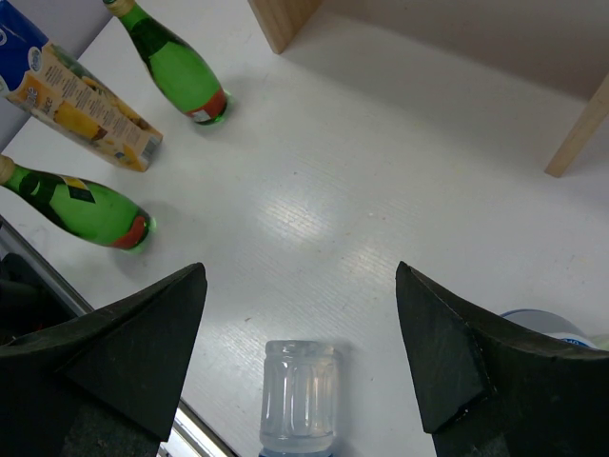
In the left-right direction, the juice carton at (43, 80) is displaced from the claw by 27.0 cm left.
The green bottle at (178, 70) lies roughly 38.0 cm from the fingertips.
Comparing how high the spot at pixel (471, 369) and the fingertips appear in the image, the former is lower.
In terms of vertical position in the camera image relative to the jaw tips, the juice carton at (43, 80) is further up.
